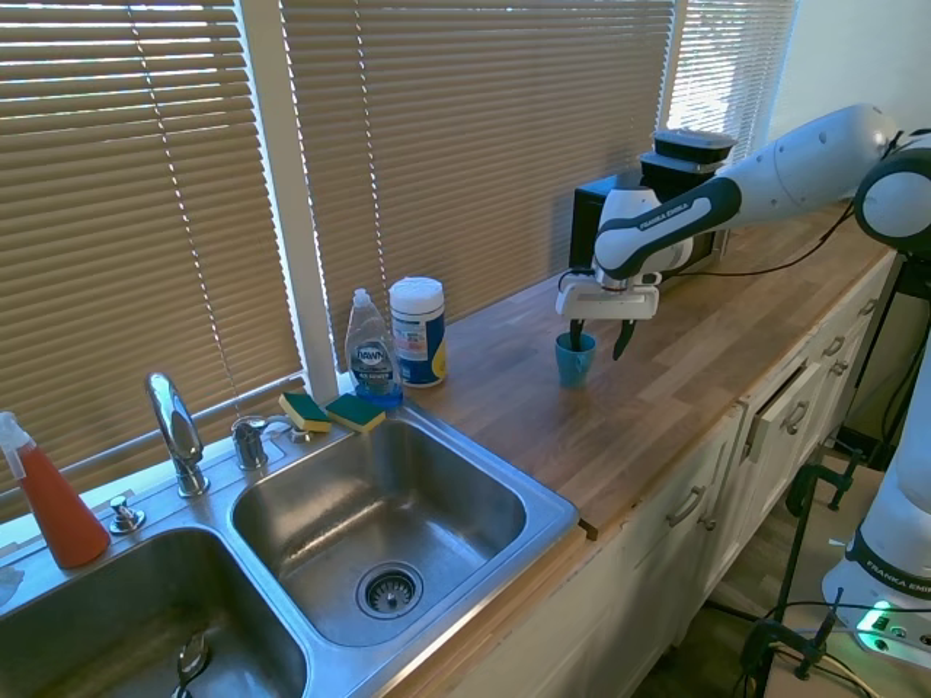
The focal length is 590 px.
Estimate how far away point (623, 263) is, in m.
0.922
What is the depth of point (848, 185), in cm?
71.2
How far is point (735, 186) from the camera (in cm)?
78.5
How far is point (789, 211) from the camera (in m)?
0.773
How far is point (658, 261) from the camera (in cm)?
94.8
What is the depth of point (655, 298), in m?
1.122
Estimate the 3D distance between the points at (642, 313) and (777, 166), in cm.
42.1
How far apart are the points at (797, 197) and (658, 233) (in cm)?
18.5
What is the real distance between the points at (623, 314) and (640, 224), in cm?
27.9
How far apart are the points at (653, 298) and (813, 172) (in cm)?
42.9
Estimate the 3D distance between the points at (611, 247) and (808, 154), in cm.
29.2
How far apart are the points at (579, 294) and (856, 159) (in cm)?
49.7
